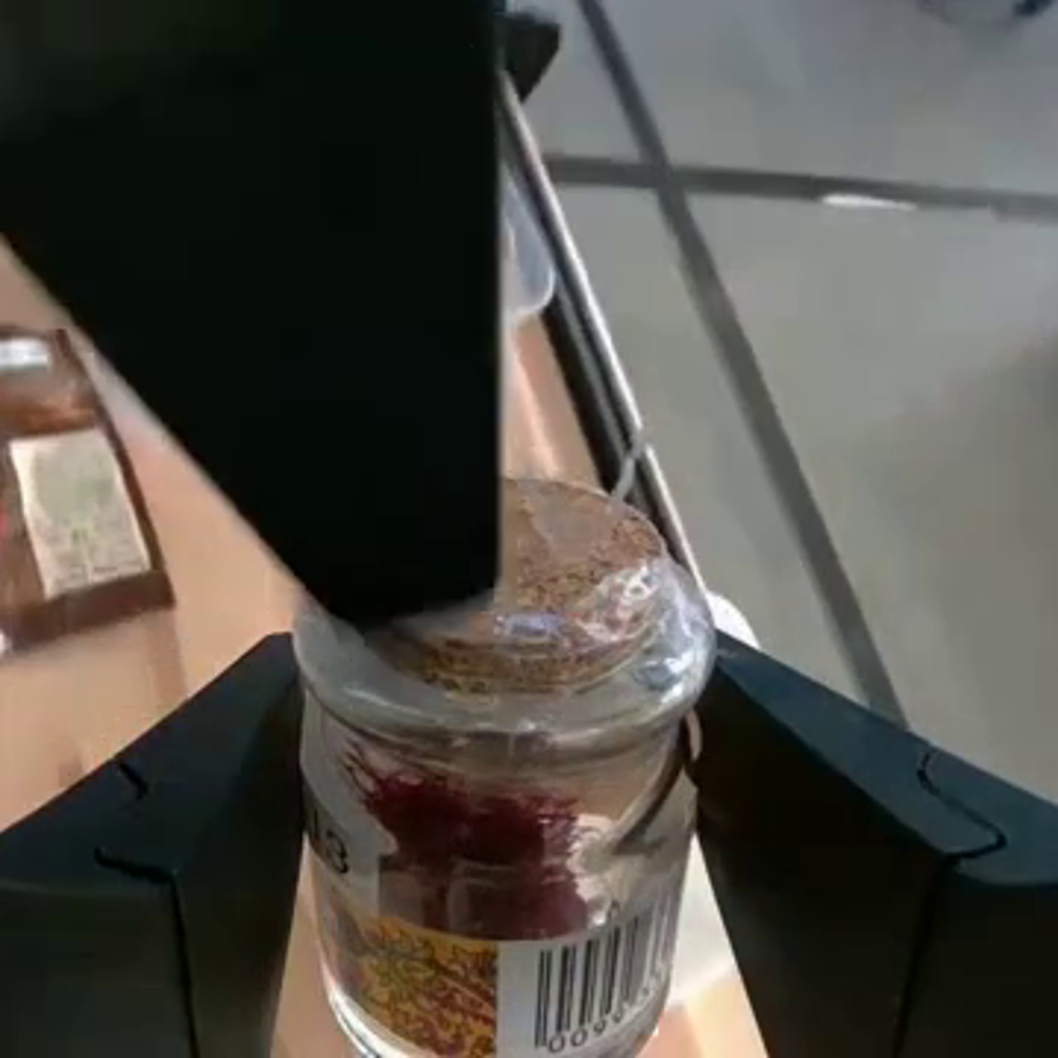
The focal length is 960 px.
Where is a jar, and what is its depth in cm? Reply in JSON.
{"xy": [492, 745], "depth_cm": 7.6}
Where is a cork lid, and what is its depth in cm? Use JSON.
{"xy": [545, 636], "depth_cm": 7.8}
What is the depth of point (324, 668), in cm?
8.0
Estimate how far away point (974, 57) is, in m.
2.81
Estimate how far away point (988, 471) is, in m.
2.10
